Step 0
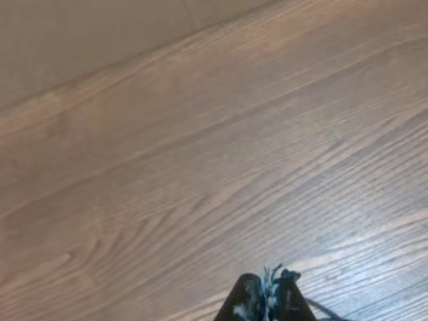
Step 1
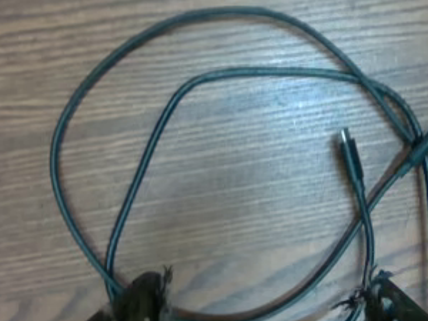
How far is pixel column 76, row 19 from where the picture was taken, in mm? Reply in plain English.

I'd estimate 279mm.

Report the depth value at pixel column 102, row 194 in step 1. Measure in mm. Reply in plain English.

275mm, roughly.

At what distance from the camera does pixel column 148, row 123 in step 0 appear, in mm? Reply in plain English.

Estimated at 658mm.

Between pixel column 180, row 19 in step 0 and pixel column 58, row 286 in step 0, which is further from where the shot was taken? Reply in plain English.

Pixel column 180, row 19 in step 0, by depth.

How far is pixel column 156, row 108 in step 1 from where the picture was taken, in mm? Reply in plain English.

Estimated at 274mm.

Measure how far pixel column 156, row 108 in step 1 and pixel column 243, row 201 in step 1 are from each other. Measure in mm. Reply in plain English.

Looks like 74mm.

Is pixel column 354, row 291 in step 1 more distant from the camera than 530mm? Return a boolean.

False

